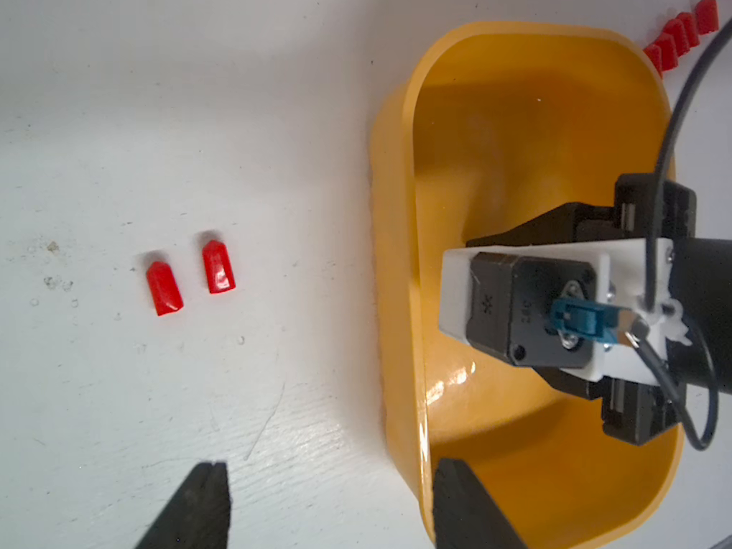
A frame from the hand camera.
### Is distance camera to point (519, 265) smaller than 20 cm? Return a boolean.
true

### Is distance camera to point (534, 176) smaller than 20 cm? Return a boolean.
false

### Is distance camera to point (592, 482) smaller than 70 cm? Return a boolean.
true

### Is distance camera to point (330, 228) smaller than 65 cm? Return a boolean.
true

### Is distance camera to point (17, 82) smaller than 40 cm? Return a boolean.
true

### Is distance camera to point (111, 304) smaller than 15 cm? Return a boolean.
false

